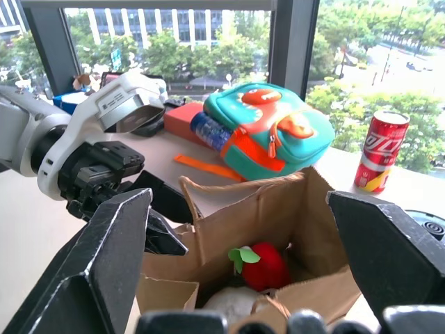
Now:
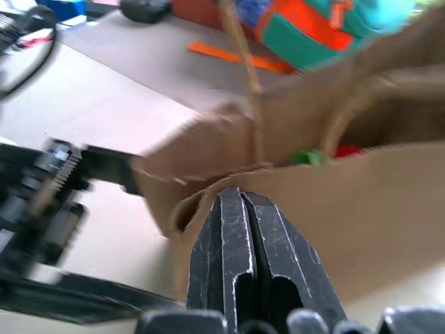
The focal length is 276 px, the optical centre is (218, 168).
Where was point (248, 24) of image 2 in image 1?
[215, 149]
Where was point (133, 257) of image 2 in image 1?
hidden
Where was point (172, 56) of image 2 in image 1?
[161, 164]
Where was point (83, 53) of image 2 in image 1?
hidden
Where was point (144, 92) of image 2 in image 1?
hidden
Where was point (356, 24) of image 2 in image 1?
[285, 155]
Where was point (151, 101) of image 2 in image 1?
hidden
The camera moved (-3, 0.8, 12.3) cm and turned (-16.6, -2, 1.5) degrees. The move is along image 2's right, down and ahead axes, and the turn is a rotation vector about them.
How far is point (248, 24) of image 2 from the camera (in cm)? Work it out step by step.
In image 1: (215, 149)
Lens distortion: small
With the camera's turn undone = (215, 149) rotated by (16.6, 2, -1.5) degrees = (223, 65)
Shift in y = 65 - 24 = 41 px
Pixels from centre = 65 - 168 = -103 px
Depth = (focal length * move down - pixels from centre * move ahead) / shift = (276 * 0.8 - (-103) * 12.3) / 41 = (220.8 - (-1266.9)) / 41 = 1487.7 / 41 = 36.3 cm
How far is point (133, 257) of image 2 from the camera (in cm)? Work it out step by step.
In image 1: hidden, so can't triangulate
Depth ≈ 21.7 cm
